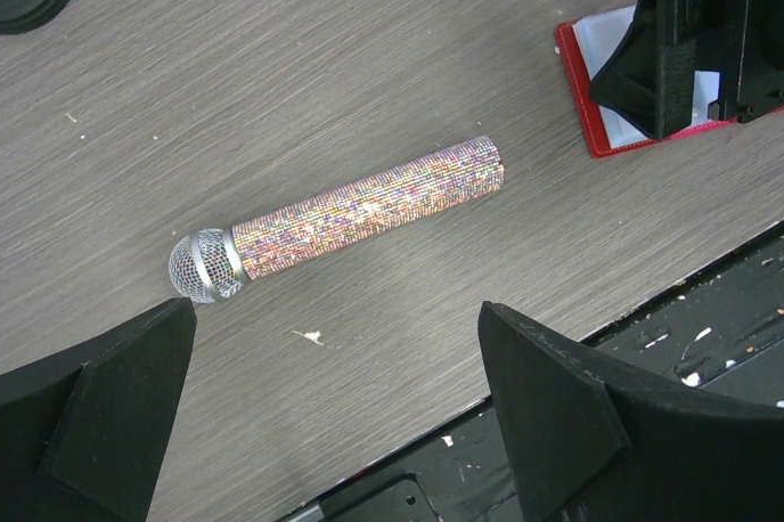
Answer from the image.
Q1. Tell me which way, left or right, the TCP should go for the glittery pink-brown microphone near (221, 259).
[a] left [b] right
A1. a

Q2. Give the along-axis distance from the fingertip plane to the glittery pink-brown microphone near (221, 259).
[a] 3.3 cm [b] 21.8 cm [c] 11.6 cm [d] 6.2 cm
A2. c

